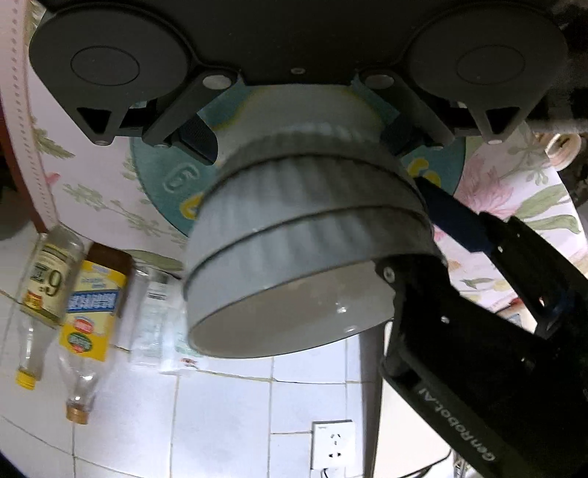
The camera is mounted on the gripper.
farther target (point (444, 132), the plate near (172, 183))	the plate near (172, 183)
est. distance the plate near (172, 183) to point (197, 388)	329 millimeters
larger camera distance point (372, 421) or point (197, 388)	point (372, 421)
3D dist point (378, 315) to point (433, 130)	112 millimeters
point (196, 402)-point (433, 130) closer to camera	point (433, 130)
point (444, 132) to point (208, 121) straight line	127 millimeters
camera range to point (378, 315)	151 millimeters
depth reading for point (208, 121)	148 millimeters
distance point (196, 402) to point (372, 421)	324 millimeters
